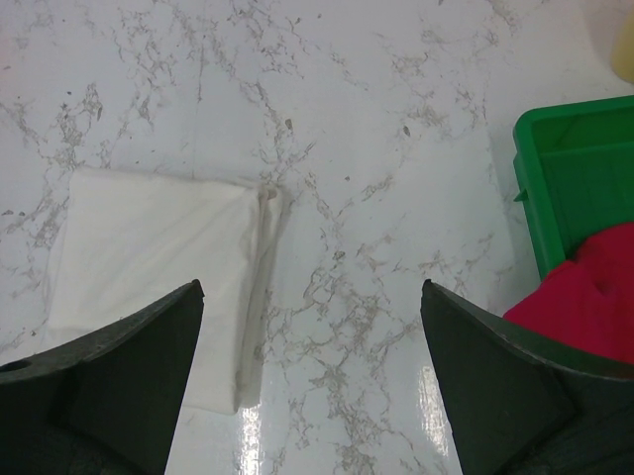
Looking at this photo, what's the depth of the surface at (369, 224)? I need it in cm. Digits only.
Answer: 38.4
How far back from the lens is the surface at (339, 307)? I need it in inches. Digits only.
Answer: 14.4
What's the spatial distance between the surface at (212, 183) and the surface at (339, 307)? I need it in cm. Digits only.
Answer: 18.1
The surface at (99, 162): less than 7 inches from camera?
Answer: no
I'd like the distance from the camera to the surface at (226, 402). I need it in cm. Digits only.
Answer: 32.4
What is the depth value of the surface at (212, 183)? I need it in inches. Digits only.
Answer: 15.8
